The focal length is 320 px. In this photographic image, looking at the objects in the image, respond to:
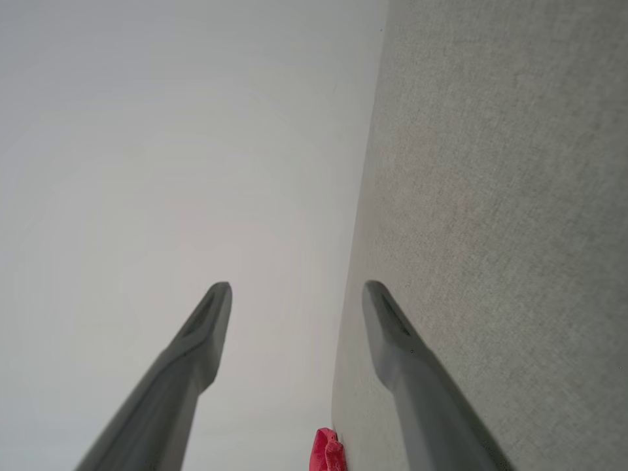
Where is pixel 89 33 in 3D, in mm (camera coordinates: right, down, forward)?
(-322, -292, 429)

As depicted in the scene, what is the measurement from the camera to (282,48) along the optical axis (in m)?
0.478

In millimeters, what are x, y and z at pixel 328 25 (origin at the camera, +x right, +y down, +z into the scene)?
(21, -311, 474)

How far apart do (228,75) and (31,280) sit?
1.649 ft

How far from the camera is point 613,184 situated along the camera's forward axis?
11.6cm

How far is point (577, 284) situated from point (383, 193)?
0.689 feet

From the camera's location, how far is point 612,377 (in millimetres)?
122

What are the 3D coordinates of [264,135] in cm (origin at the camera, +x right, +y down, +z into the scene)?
(-8.1, -16.3, 52.2)

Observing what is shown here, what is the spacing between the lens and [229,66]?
1.561ft

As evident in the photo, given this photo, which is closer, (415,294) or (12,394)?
(415,294)

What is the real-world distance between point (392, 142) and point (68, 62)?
48.1cm

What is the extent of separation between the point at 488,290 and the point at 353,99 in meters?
0.424

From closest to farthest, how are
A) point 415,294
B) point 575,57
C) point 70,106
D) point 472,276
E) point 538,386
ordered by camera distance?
point 575,57, point 538,386, point 472,276, point 415,294, point 70,106

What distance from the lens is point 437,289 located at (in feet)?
0.747

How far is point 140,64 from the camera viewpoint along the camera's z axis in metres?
0.453

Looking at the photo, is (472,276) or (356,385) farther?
(356,385)

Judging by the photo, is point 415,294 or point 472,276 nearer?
point 472,276

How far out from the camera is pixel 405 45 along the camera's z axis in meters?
0.271

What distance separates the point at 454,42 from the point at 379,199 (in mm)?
163

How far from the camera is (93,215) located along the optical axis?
20.40 inches

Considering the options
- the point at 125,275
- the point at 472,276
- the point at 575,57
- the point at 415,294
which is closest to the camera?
the point at 575,57

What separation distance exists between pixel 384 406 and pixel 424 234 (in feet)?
0.687

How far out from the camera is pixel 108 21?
0.428 m
